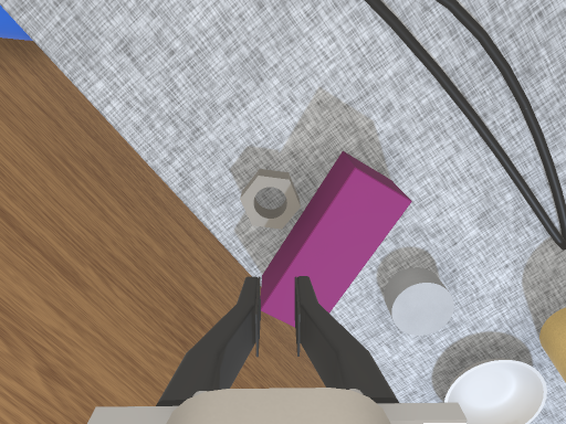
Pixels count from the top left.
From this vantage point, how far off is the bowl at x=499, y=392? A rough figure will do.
roughly 0.37 meters
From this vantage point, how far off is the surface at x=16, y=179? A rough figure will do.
roughly 0.36 meters
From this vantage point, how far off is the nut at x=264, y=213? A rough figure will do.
roughly 0.30 meters
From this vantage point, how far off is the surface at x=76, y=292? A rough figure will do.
roughly 0.34 meters
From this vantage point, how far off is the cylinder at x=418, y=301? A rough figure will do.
roughly 0.31 meters
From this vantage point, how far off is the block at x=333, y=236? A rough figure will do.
roughly 0.26 meters
